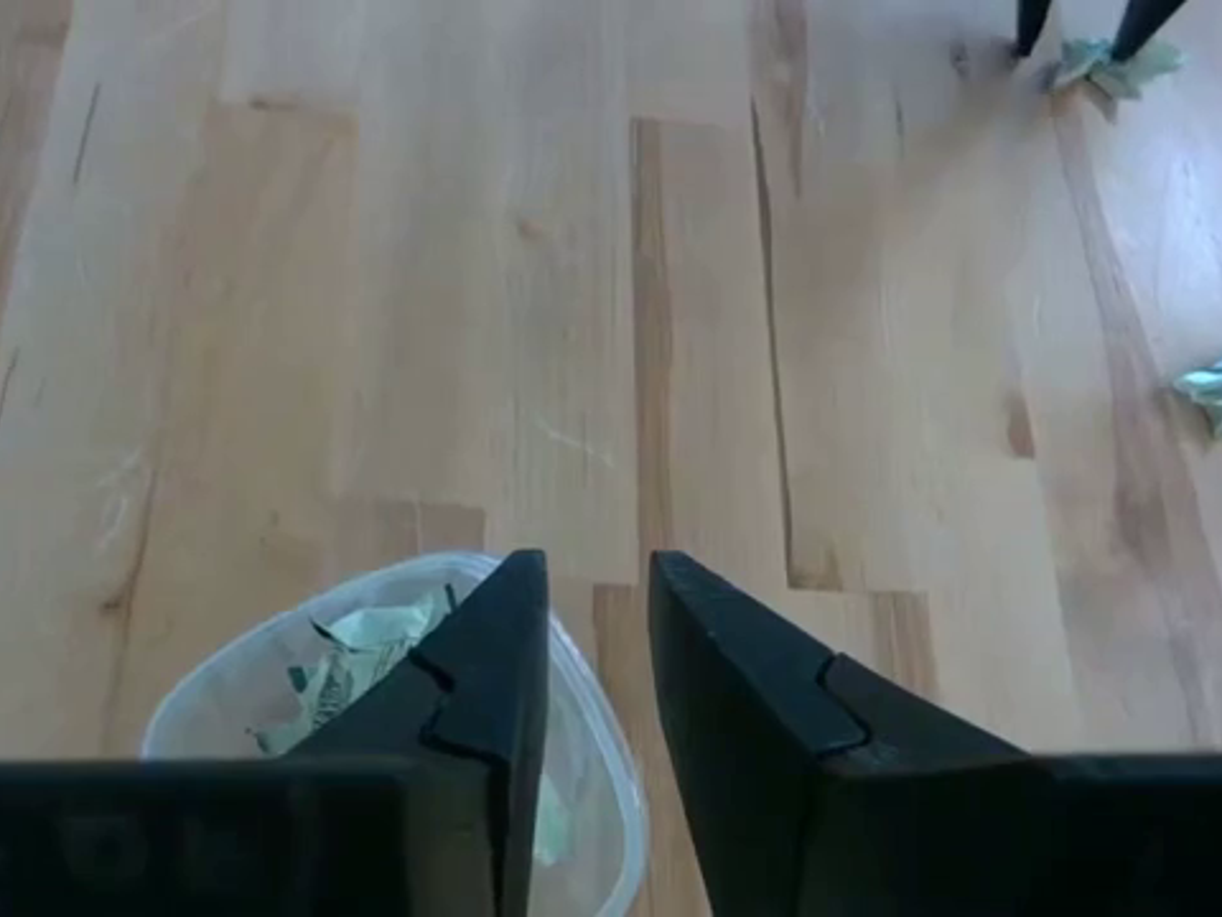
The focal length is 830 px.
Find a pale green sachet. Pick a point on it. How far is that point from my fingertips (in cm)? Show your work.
Where the fingertips would meet: pixel (617, 597), depth: about 10.9 cm
Pale green sachet: pixel (1116, 77), depth: about 30.5 cm
Forward = object depth - fingertip depth = 30.5 - 10.9 = 19.6 cm
Right of the fingertips: about 20.5 cm
Down from the fingertips: about -15.9 cm
Distance = sqrt(forward^2 + right^2 + down^2) = sqrt(19.6^2 + 20.5^2 + (-15.9)^2) = 32.5 cm
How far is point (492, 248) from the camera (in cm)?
25.3
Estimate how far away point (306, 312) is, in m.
0.24
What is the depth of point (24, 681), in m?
0.20
